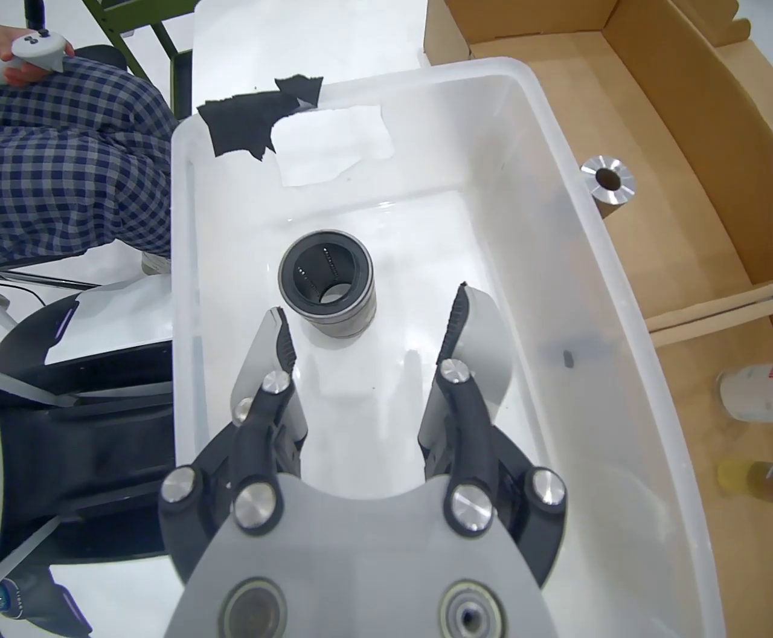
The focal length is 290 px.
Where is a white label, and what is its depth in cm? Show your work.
Location: (330, 145)
Opposite edges: (276, 157), (386, 129)
Size in pixels = sqrt((386 - 276)**2 + (157 - 129)**2) = 114 px
Physical size ~ 7.0 cm
Distance = focal length * physical size / size in pixels = 290 * 7.0 / 114 = 17.8 cm
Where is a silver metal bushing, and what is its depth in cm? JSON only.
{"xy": [608, 186], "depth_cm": 18.6}
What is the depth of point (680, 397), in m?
0.190
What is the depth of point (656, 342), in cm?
13.9
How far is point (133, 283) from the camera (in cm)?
51.1
